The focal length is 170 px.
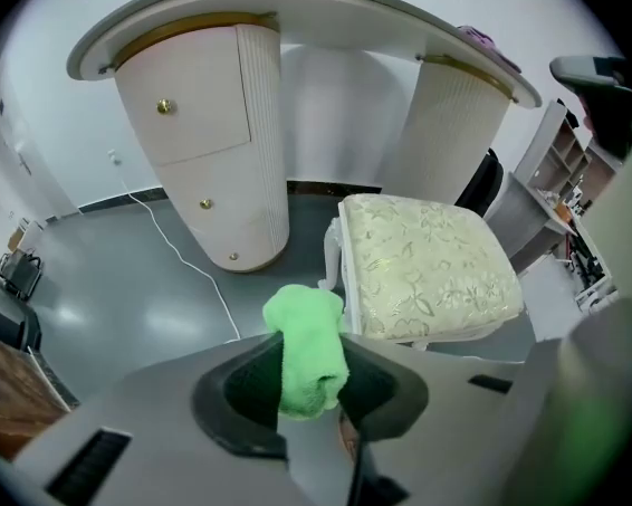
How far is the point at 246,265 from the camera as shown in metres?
0.57

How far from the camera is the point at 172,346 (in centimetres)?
43.4

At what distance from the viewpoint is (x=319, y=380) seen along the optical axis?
0.09m

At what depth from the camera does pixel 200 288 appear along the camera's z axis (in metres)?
0.56

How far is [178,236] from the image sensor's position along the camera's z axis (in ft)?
2.24

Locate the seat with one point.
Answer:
(429, 266)

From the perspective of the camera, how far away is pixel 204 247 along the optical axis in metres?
0.49

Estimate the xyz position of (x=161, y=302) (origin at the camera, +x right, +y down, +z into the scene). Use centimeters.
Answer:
(-61.5, 20.0, 50.5)

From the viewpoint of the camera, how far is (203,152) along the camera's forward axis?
0.25 m

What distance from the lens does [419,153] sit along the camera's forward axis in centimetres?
41.9

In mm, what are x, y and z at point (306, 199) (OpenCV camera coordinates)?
(-50, -296, 899)

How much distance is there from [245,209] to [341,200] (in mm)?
642

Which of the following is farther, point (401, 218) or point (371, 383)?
point (401, 218)

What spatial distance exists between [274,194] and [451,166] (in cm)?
52.3

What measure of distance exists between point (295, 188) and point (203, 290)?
688 mm

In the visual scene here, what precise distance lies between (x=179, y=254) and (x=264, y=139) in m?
0.65

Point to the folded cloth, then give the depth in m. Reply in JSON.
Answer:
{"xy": [308, 349], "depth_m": 0.094}

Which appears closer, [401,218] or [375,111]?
[401,218]

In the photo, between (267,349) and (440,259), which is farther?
(440,259)
